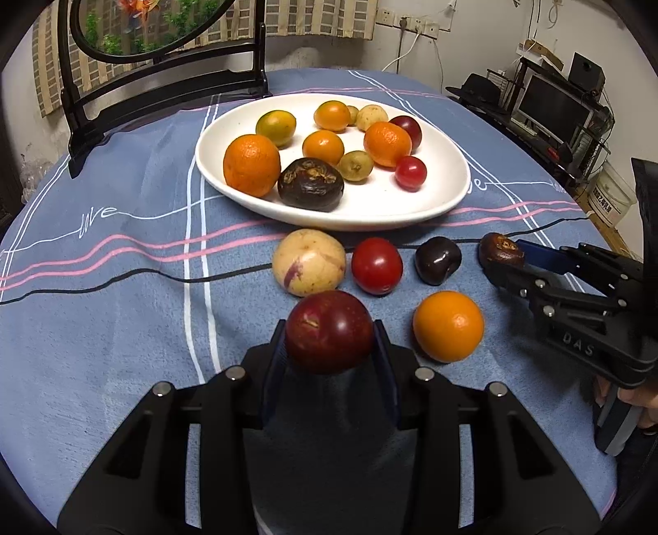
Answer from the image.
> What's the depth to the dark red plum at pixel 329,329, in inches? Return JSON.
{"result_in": 3.8}
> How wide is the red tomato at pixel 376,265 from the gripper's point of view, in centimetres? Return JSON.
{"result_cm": 3.1}
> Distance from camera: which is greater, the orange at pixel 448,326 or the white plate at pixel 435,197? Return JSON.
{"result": "white plate"}
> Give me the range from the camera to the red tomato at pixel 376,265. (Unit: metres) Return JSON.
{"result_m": 0.134}
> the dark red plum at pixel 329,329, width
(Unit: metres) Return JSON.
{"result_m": 0.037}
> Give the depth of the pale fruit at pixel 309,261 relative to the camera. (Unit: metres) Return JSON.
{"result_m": 0.129}
